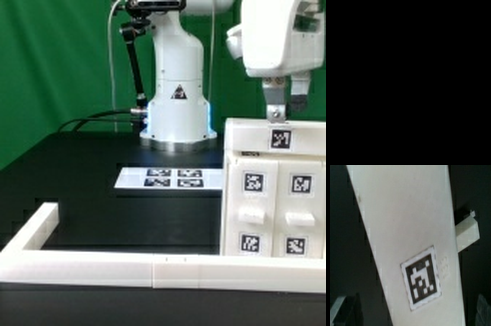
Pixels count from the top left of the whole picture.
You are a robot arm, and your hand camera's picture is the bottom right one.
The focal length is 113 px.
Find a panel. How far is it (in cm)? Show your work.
Location: (398, 229)
Edge pixels: (371, 249), (455, 240)
Apparent size = √((455 - 371)² + (249 - 240)²) = 84 px
True size ≈ 6.0 cm
Depth = focal length · true size / apparent size = 113 · 6.0 / 84 = 8.1 cm
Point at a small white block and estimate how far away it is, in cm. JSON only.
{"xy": [466, 228], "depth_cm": 22.5}
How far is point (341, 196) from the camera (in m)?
0.24
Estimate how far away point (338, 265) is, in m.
0.28
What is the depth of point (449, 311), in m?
0.10
